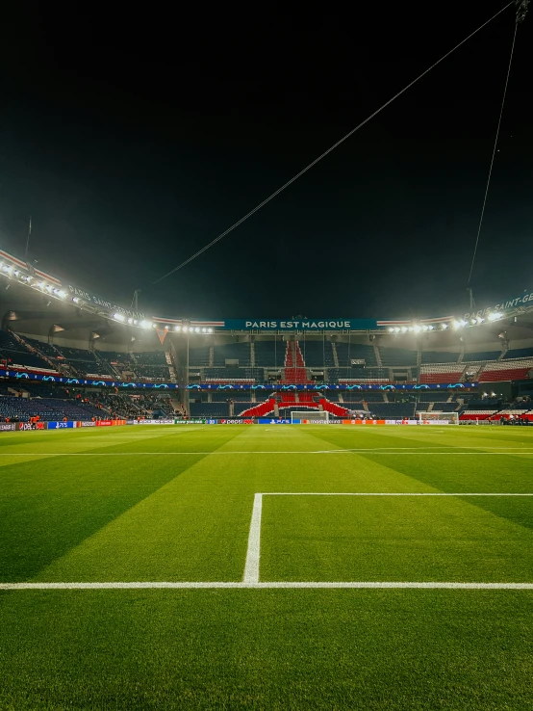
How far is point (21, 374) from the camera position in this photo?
39.0m

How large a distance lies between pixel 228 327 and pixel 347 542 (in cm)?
5663

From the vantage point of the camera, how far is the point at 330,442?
15031mm

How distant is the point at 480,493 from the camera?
18.1 feet

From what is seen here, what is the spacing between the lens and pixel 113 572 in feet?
9.25

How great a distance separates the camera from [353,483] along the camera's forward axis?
6367mm

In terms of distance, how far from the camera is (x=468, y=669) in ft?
5.66

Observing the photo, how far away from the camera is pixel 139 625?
2.10 meters

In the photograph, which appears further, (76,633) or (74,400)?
(74,400)

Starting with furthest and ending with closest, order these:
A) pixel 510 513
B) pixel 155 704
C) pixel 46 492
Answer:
pixel 46 492 > pixel 510 513 > pixel 155 704

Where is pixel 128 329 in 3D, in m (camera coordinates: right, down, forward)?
(-20.71, -3.97, 54.28)

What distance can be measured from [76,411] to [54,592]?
45.4 metres

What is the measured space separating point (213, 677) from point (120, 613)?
0.88m

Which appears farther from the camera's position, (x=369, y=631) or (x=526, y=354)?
(x=526, y=354)

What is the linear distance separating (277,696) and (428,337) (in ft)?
227

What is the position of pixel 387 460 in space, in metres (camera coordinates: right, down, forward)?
(3.12, 2.70, 9.35)

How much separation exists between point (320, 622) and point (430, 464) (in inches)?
289

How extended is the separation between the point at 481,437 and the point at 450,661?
18791 millimetres

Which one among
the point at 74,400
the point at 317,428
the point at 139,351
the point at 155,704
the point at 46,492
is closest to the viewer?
the point at 155,704

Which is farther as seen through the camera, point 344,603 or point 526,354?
point 526,354

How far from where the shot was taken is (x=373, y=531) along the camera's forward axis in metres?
3.76

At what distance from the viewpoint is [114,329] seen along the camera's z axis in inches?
2083

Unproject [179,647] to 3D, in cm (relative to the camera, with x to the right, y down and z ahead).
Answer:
(-45, 151, 188)
